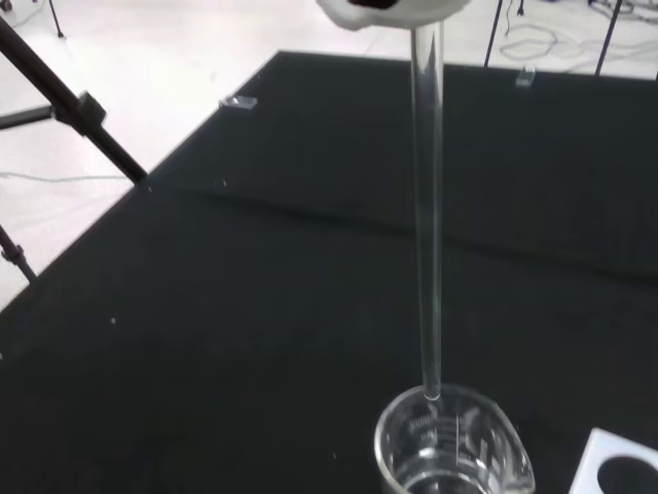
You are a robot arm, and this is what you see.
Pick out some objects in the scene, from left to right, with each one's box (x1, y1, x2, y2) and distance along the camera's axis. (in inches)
1. black tripod: [0, 20, 147, 282]; 25.2 in
2. glass beaker: [374, 385, 535, 494]; 13.7 in

